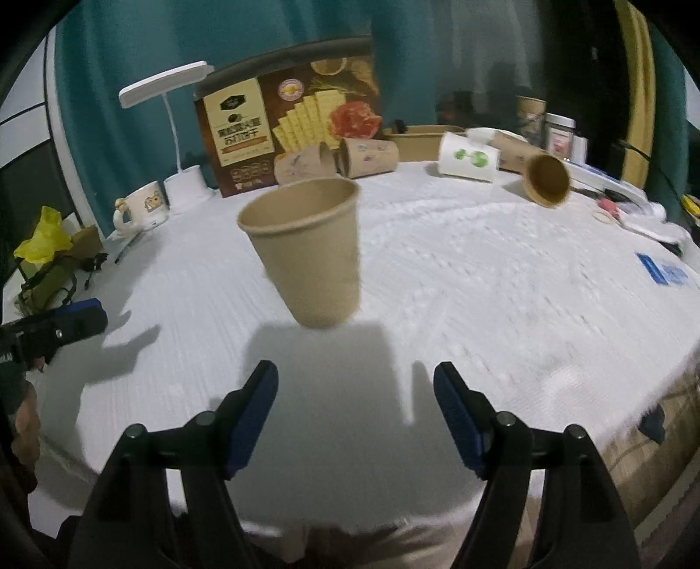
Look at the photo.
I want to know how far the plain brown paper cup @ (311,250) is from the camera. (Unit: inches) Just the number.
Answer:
5.4
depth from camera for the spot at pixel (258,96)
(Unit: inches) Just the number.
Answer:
13.8
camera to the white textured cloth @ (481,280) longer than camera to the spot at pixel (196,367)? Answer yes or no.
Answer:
Yes.
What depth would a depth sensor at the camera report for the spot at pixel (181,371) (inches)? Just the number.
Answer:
6.6
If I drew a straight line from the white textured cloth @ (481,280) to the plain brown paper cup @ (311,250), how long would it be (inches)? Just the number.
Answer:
5.4
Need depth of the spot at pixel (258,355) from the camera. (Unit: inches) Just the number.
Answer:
6.8
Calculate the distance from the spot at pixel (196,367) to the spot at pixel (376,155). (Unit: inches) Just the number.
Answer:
14.9
